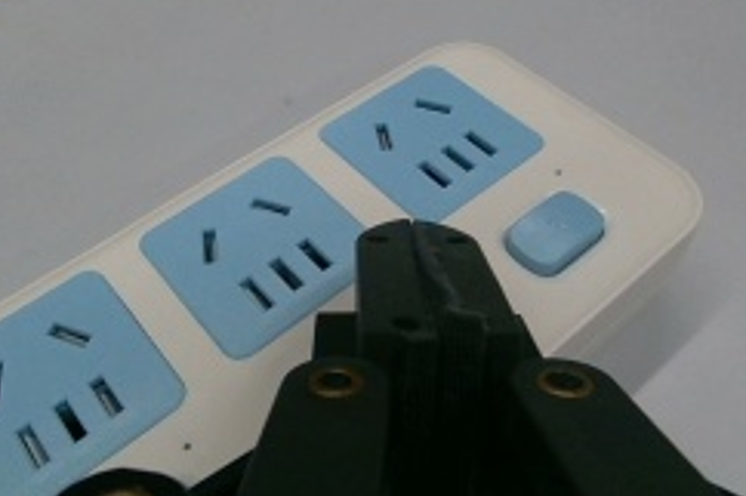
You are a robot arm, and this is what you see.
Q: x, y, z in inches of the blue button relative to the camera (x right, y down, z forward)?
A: (1.3, -0.3, 4.7)
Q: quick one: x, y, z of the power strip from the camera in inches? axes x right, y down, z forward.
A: (-1.6, 0.6, 4.2)
